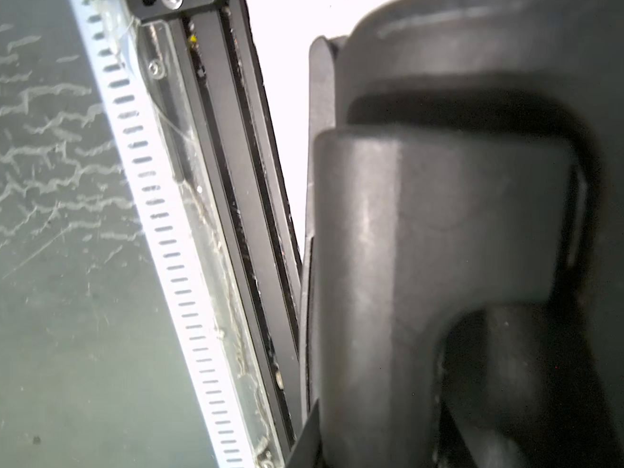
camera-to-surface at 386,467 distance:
2.6 inches
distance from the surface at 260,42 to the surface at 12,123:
8.7 inches
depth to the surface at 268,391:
12.6 inches
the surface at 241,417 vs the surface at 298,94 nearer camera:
the surface at 298,94
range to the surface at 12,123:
12.4 inches
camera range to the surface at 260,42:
9.8 inches
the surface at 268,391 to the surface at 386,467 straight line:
10.9 inches
